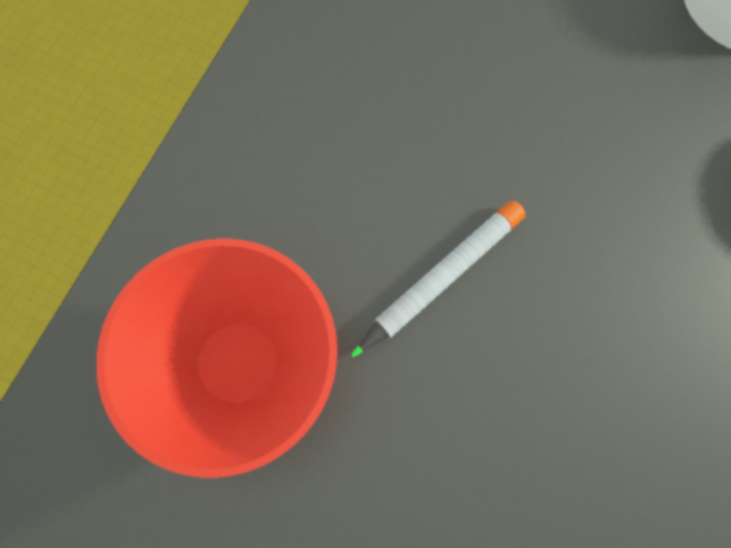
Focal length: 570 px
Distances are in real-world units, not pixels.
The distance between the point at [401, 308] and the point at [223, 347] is 99 millimetres.
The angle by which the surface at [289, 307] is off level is 59 degrees.
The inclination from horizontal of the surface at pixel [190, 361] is 55 degrees.
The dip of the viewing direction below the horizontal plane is 75 degrees.
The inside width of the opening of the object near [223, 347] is 102 millimetres.
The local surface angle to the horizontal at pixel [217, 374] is 0 degrees.
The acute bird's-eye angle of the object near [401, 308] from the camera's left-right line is 42 degrees.
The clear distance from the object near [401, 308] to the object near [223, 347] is 29 millimetres.
